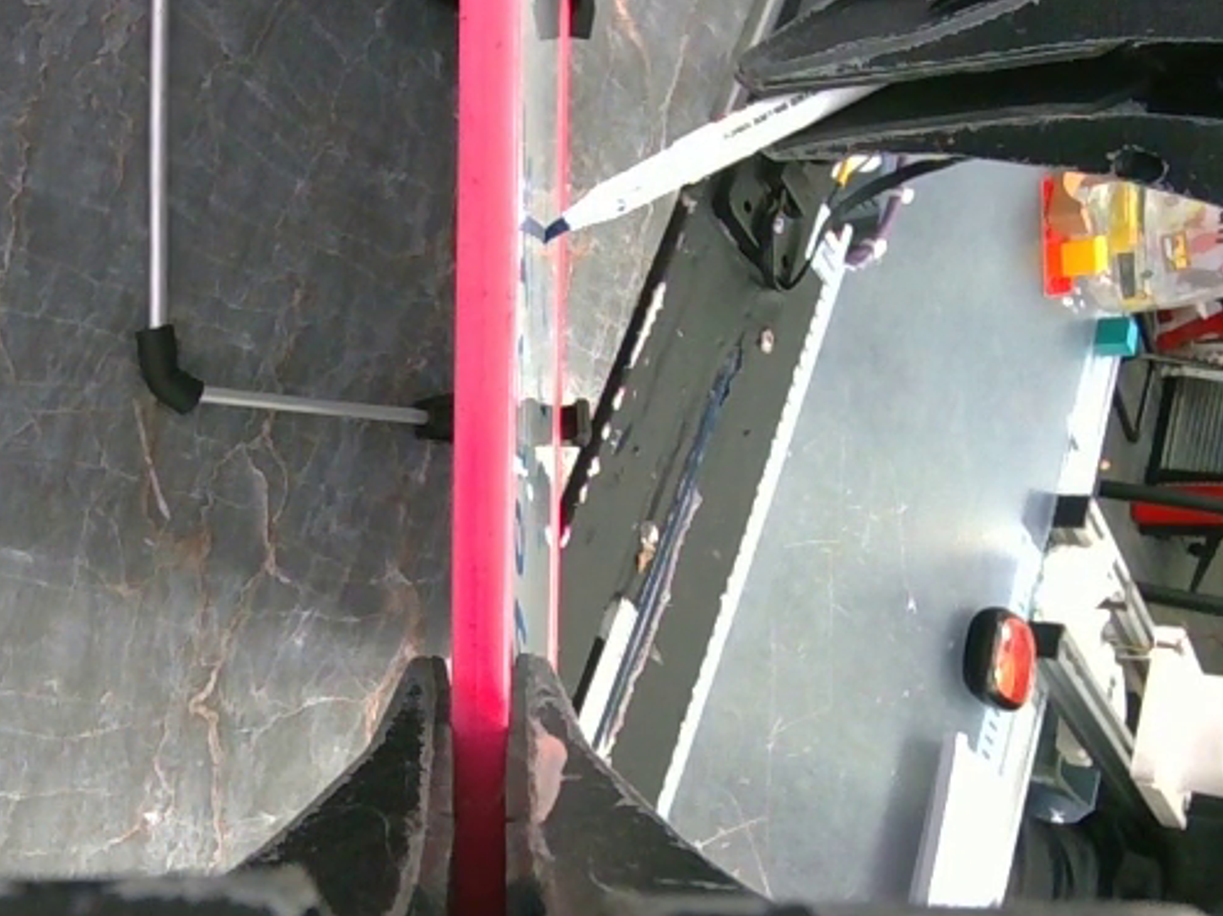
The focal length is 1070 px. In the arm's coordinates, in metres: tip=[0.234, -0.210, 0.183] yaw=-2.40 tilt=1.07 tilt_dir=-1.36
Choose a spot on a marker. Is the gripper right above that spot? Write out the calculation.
Marker: at (779, 116)
Where the gripper would land: (28, 609)
Error right in the image ≈ 0.105 m
Error up in the image ≈ 0.110 m
Image right, in the arm's axes = (cos(yaw), sin(yaw)) = (cos(-2.40), sin(-2.40)) = (-0.737, -0.675)
Image up, in the arm's axes = (-sin(yaw), cos(yaw)) = (0.675, -0.737)
Move = error right × image right + error up × image up = 0.105 × (-0.737, -0.675) + 0.110 × (0.675, -0.737) = (-0.003, -0.152) m
Goal = tip + move = (0.234, -0.210) + (-0.003, -0.152) = (0.231, -0.362) m
Distance to move = √((-0.003)² + (-0.152)²) = 0.152 m
Lined up (within 0.02 m)? 0.152 ≥ 0.02, so no
